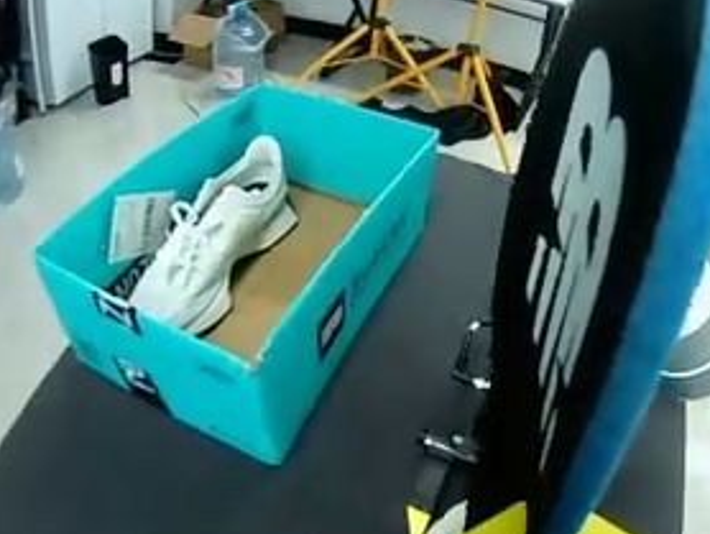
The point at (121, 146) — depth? 247 cm.
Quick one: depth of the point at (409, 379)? 57 cm.
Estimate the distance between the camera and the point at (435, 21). 310 cm.
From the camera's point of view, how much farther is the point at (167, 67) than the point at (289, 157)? 240 cm.
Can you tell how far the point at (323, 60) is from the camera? 273 cm.
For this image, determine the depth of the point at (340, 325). 54 cm.
